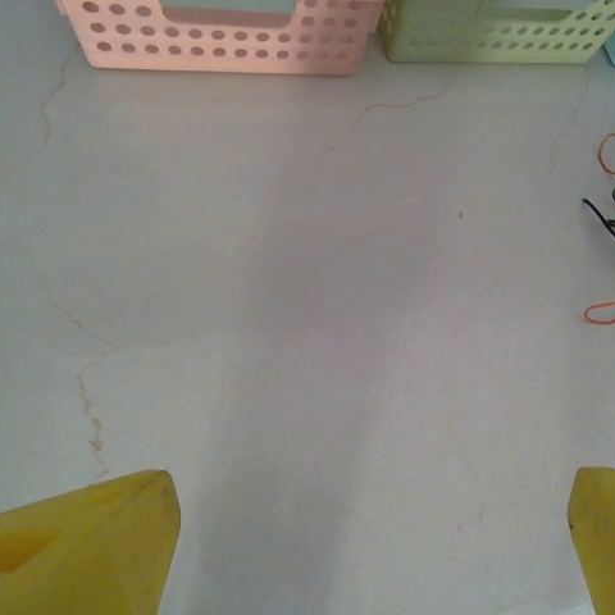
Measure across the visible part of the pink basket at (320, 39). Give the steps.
Real size ≈ 18.9 cm
Edge pixels: (78, 37), (367, 37)
Size in pixels = 367 - 78 = 289 px
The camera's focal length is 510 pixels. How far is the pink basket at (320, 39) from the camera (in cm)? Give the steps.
Distance = focal length * real size / size in pixels = 510 * 18.9 / 289 = 33.4 cm
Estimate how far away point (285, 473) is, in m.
0.290
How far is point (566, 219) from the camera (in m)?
0.393
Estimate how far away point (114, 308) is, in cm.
30.1
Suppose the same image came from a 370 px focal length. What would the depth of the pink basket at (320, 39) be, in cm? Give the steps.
Distance = focal length * real size / size in pixels = 370 * 18.9 / 289 = 24.2 cm
